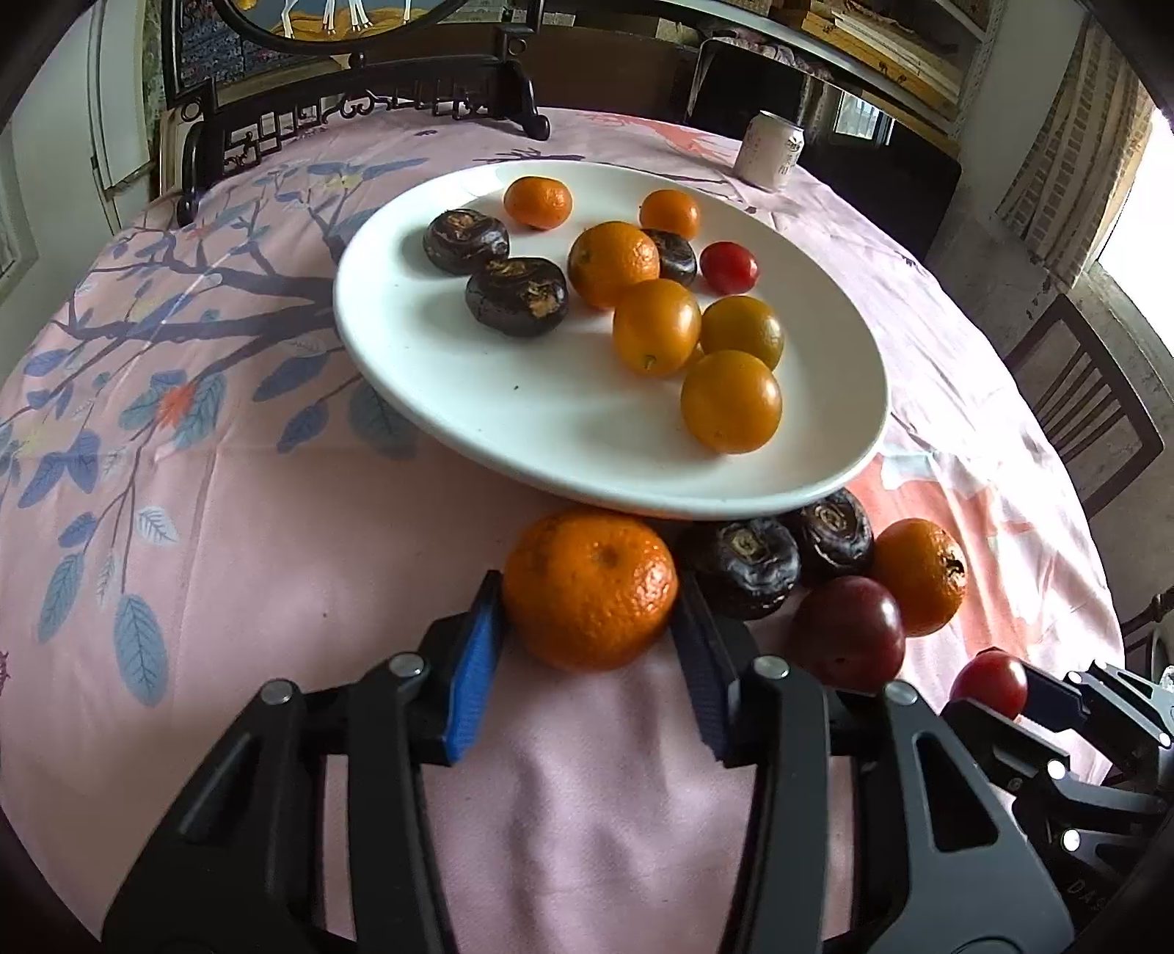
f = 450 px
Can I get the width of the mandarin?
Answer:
About 43 millimeters.
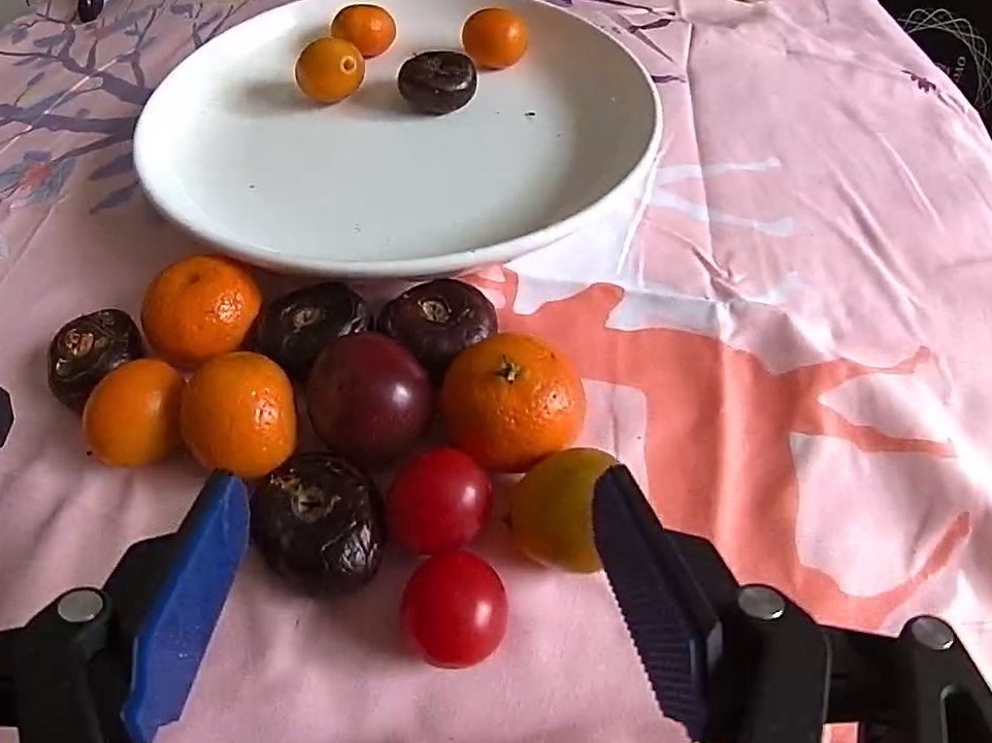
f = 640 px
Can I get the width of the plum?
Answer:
About 40 millimeters.
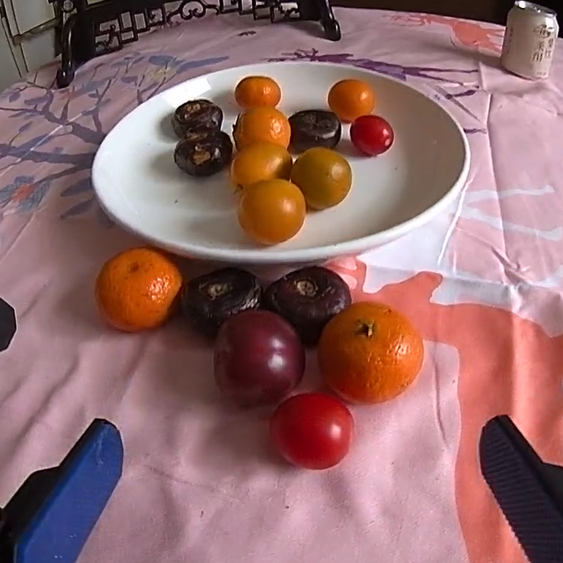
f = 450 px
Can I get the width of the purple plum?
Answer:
About 38 millimeters.
